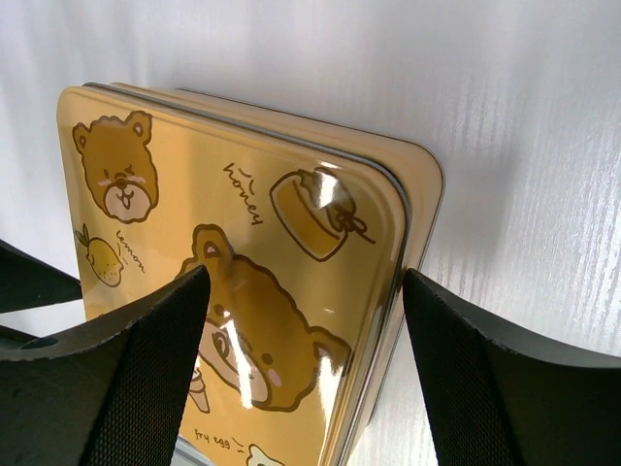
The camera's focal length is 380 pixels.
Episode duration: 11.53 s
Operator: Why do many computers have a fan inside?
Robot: The fan moves air over the hot parts to keep them from overheating.
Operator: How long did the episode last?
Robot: 11.53 s
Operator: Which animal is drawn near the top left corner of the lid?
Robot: A brown bear
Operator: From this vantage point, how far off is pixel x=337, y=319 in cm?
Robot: The depth is 14.0 centimetres.
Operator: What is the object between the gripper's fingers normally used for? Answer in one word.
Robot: Storage
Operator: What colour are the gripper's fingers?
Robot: Black
